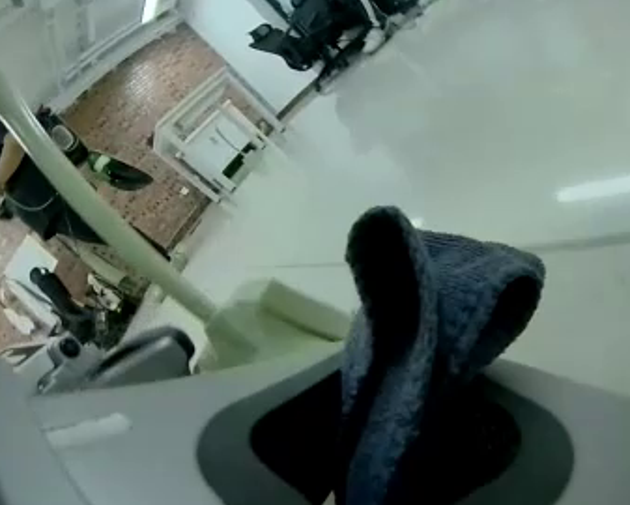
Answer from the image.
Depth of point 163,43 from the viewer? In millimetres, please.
3722mm
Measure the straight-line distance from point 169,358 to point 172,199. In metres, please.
4.313m
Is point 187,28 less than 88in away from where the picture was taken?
no
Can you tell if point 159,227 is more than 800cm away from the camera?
no
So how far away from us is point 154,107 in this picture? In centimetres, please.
376.7cm
